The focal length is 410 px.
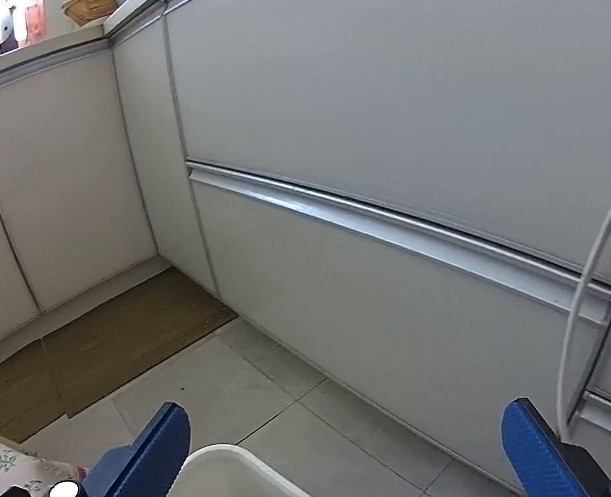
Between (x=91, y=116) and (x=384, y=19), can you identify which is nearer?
(x=384, y=19)

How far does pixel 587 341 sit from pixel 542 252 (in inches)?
3.46

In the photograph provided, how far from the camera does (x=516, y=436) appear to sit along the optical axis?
0.286ft

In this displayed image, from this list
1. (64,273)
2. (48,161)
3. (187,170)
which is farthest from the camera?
(64,273)

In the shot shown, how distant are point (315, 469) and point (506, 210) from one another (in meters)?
0.502

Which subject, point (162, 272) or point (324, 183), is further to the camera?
point (162, 272)

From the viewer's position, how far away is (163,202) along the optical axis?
95.7cm

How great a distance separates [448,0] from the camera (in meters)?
0.266

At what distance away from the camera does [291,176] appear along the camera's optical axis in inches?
20.45

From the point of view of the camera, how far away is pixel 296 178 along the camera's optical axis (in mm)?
510

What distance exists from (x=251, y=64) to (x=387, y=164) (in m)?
0.242

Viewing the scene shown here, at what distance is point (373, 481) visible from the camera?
54.7 cm

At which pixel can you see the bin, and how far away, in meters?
(286, 489), 0.299 meters

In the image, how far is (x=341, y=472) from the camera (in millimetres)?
572

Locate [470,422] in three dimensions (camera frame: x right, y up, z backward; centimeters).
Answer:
(19.8, -20.8, -42.7)

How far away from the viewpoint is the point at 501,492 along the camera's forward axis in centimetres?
48.1

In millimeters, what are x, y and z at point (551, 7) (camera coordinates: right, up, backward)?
(162, 176, -207)

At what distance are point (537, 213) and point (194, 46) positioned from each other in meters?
0.556
